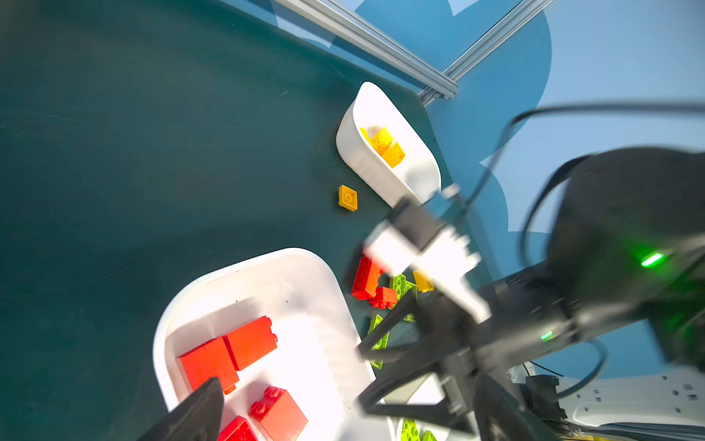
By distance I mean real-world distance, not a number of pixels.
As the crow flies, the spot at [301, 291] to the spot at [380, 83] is 54.8cm.
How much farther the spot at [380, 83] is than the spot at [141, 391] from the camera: 42.8cm.
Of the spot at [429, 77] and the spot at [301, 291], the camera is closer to the spot at [301, 291].
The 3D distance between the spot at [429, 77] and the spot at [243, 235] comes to 64.0cm.
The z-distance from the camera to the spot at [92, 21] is 24.0cm.
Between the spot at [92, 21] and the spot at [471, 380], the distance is 43.9cm.
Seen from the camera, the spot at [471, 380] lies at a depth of 15.9cm.
